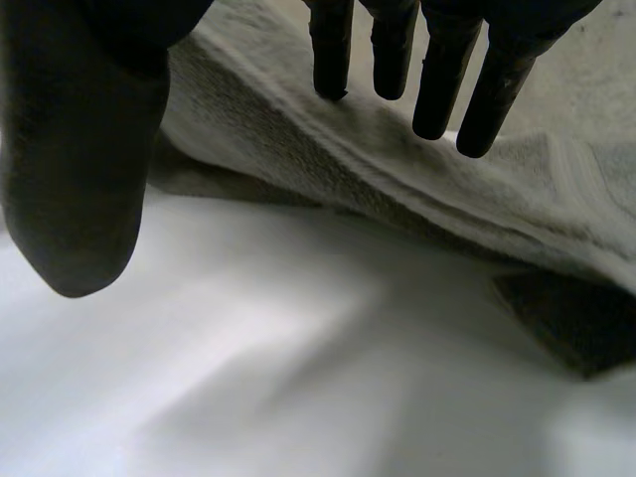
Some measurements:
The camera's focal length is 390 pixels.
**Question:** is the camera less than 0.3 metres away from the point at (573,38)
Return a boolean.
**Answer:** False

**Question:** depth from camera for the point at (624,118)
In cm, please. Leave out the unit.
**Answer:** 53.3

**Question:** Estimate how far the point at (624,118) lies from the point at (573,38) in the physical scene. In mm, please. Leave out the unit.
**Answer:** 131

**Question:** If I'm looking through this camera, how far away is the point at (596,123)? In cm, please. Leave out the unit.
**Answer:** 55.3

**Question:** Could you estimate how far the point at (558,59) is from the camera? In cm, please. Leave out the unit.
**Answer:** 55.3

